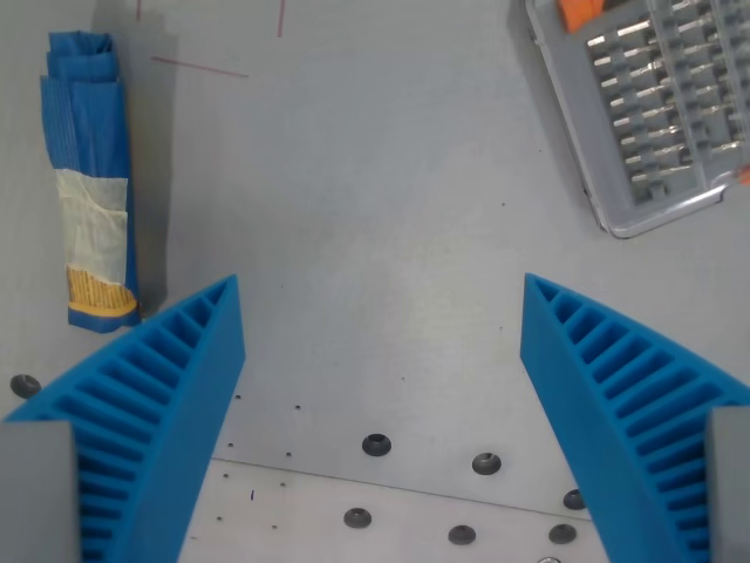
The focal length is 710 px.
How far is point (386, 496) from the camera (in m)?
0.46
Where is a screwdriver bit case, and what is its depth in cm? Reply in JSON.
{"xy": [656, 106], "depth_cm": 33.1}
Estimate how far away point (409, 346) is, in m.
0.41
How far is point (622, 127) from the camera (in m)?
0.34
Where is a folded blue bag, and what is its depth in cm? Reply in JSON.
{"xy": [88, 176], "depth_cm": 32.8}
